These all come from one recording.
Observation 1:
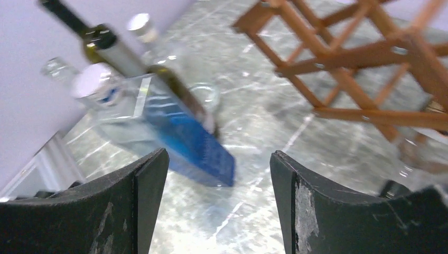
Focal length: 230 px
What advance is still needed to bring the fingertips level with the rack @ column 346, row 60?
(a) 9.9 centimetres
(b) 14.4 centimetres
b

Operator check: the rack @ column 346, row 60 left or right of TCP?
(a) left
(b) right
b

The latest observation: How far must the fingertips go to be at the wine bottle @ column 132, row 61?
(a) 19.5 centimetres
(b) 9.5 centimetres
a

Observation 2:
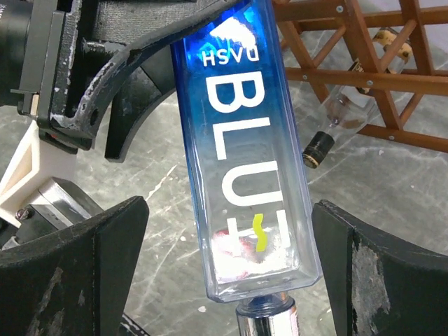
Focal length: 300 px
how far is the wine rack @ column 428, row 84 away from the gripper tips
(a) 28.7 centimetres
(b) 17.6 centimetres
a

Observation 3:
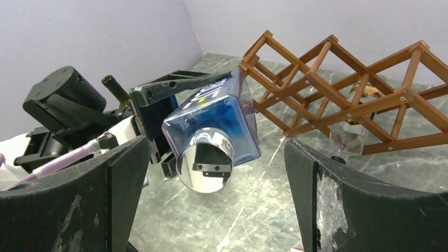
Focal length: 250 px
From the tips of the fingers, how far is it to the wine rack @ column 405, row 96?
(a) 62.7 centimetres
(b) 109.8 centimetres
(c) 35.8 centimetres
c

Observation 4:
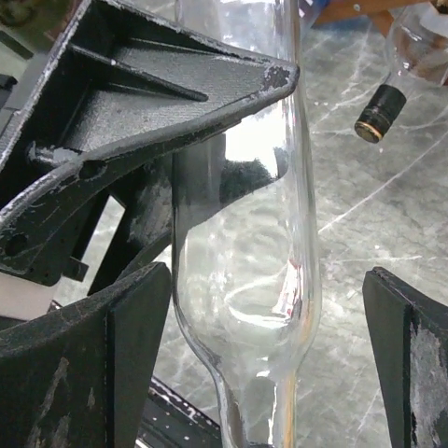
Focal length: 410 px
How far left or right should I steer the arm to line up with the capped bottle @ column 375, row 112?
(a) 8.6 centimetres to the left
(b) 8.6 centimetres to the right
b

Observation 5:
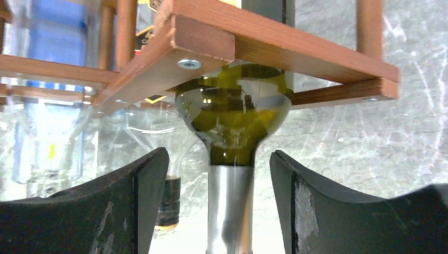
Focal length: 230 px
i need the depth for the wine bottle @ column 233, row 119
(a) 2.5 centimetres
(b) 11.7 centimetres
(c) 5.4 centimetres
b

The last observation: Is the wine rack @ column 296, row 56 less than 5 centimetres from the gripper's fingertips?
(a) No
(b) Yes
a

